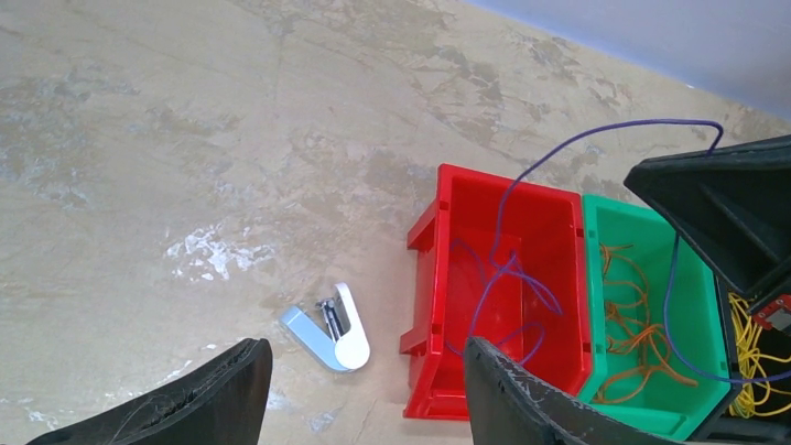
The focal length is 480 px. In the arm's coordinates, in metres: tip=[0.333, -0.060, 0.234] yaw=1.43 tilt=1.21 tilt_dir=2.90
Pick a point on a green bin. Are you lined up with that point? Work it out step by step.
Green bin: at (670, 406)
Where the gripper would land if it went straight down: (300, 405)
Error right in the picture ≈ 0.300 m
Error up in the picture ≈ 0.002 m
Picture right, in the arm's axes = (cos(yaw), sin(yaw)) = (cos(1.43), sin(1.43)) = (0.140, 0.990)
Picture up, in the arm's axes = (-sin(yaw), cos(yaw)) = (-0.990, 0.140)
Move = error right · picture right + error up · picture up = 0.300 · (0.140, 0.990) + 0.002 · (-0.990, 0.140) = (0.040, 0.297) m
New position = tip + move = (0.333, -0.060) + (0.040, 0.297) = (0.373, 0.237) m
Distance to move = √(0.040² + 0.297²) = 0.300 m
Lined up (within 0.02 m)? 0.300 ≥ 0.02, so no
